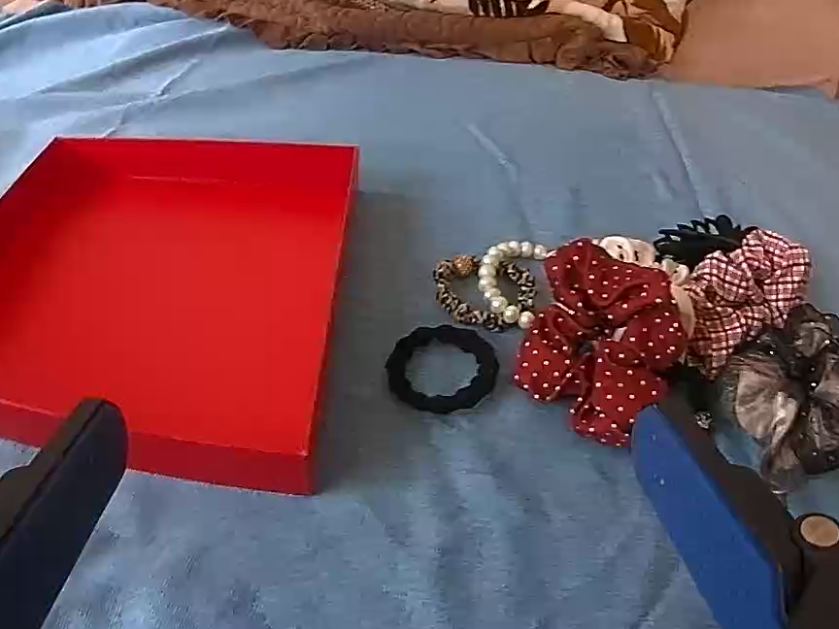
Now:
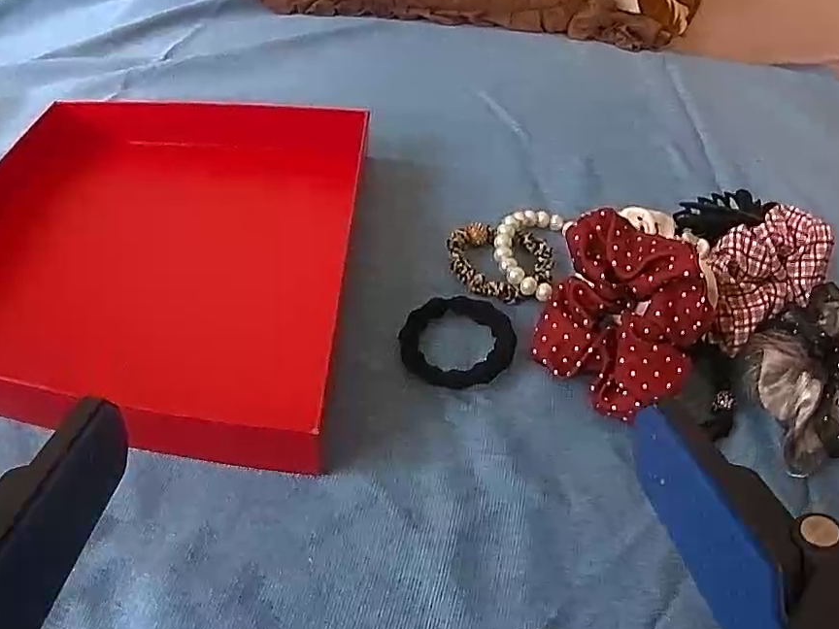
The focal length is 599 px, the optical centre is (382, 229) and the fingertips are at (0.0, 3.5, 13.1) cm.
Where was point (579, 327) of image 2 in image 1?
[558, 353]
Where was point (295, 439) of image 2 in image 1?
[286, 461]
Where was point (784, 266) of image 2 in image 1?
[761, 289]
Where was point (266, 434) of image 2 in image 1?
[258, 456]
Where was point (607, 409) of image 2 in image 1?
[585, 431]
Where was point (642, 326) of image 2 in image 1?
[617, 352]
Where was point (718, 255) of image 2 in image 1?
[695, 281]
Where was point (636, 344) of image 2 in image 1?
[611, 368]
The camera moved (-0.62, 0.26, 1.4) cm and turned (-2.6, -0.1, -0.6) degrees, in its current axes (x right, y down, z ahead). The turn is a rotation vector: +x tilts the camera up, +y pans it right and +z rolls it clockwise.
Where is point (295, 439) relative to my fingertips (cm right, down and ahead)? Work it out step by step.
Same point in image 1: (286, 461)
Lens distortion: too large to triangulate
Depth ~ 20.7 cm
Right of the camera ~ -3.2 cm
Down from the camera ~ 7.7 cm
Offset = (right, down, depth) - fingertips = (-3.2, 7.7, 20.7) - (0.0, 3.5, 13.1) = (-3.2, 4.2, 7.6) cm
Is that point where the fingertips would close? no
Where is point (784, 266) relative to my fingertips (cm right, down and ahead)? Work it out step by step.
Same point in image 1: (761, 289)
Lens distortion: too large to triangulate
Depth ~ 27.1 cm
Right of the camera ~ 21.8 cm
Down from the camera ~ 2.0 cm
Offset = (right, down, depth) - fingertips = (21.8, 2.0, 27.1) - (0.0, 3.5, 13.1) = (21.8, -1.5, 14.0) cm
Is that point where the fingertips would close? no
